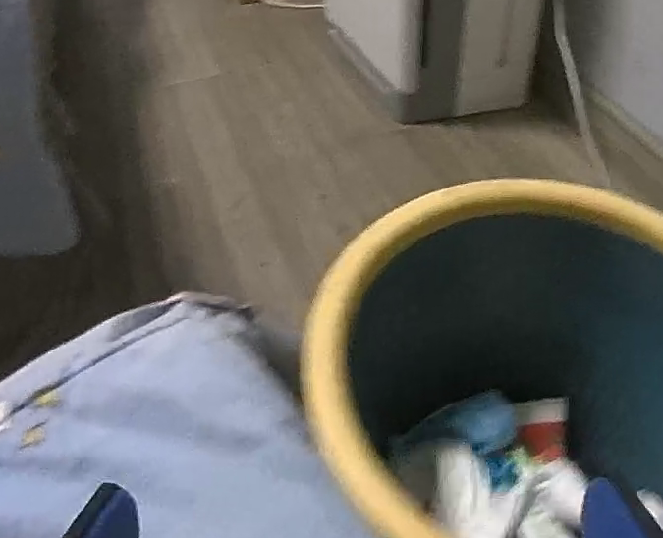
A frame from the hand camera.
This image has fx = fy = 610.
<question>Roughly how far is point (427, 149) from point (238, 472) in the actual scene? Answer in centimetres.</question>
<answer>67.7 cm</answer>
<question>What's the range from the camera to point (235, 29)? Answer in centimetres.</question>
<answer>120.5 cm</answer>
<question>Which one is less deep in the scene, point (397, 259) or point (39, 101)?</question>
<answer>point (397, 259)</answer>
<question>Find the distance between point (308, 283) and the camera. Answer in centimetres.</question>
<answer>66.8 cm</answer>
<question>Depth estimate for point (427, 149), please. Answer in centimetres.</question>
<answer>85.2 cm</answer>
